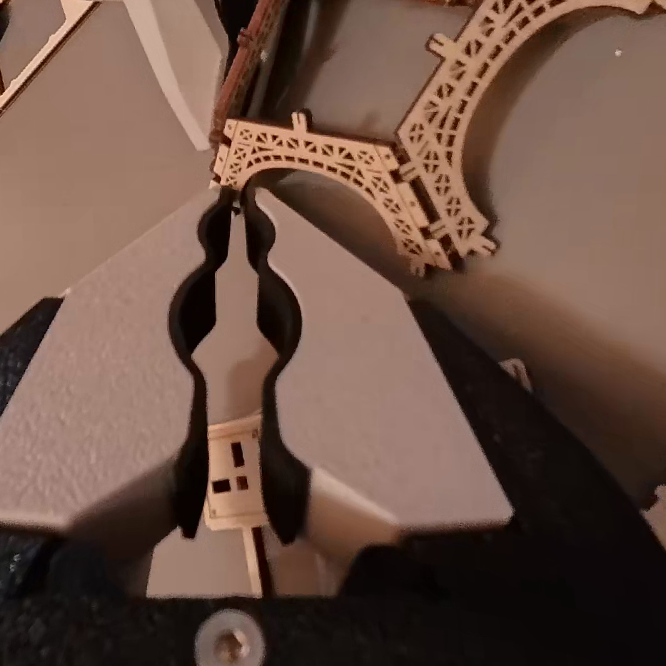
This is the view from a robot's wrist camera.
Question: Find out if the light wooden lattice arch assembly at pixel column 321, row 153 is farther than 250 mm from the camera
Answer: No

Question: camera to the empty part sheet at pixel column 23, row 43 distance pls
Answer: About 212 mm

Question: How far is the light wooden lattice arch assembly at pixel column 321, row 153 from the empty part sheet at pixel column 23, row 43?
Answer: About 176 mm

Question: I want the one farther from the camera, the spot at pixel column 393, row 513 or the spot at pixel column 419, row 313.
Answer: The spot at pixel column 419, row 313

